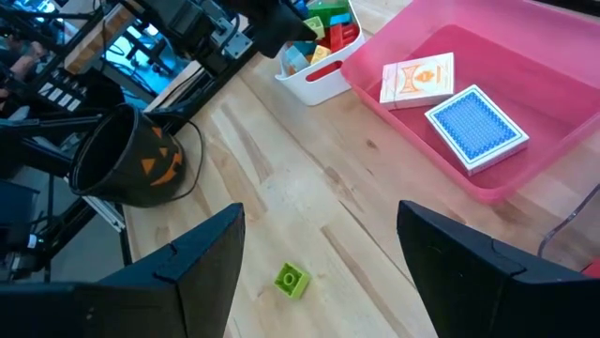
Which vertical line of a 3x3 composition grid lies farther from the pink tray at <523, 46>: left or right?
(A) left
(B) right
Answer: A
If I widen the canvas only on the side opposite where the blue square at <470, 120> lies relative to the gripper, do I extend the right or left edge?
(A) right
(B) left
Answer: B
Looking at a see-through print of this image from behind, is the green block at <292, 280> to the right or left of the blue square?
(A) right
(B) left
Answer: A
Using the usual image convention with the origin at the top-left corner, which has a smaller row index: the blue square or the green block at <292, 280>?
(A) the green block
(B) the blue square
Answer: B
